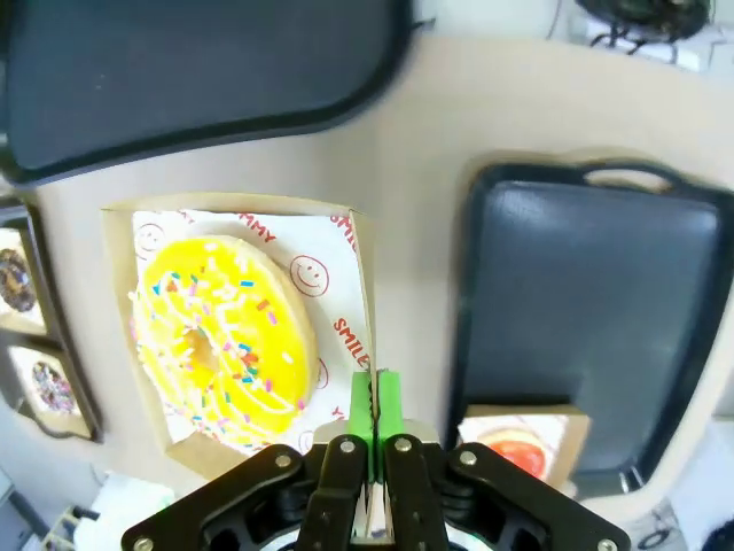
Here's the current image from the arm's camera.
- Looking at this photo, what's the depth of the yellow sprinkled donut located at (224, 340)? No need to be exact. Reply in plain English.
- About 6 inches.
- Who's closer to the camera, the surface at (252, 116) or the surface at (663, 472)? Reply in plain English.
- I'd say the surface at (252, 116).
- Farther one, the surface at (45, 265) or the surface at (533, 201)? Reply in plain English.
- The farther one is the surface at (45, 265).
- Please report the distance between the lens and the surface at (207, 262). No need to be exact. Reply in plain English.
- 6 inches from the camera.
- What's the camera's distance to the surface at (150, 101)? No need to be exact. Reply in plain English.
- Estimated at 13 inches.
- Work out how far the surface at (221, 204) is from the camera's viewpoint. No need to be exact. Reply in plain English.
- Roughly 6 inches.
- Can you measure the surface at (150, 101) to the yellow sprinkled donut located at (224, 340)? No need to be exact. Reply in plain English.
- About 12 inches.
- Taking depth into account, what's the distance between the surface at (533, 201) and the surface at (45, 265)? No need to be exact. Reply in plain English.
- Looks like 22 inches.
